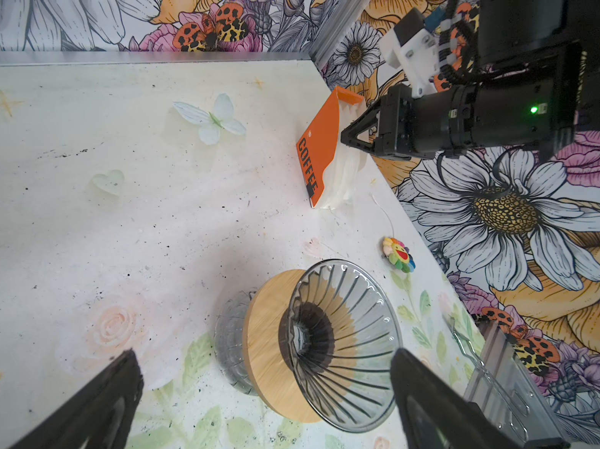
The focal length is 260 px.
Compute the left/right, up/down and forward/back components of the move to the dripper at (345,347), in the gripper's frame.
7.4 centimeters right, then 11.5 centimeters down, then 9.8 centimeters forward
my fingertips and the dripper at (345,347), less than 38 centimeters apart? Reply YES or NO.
YES
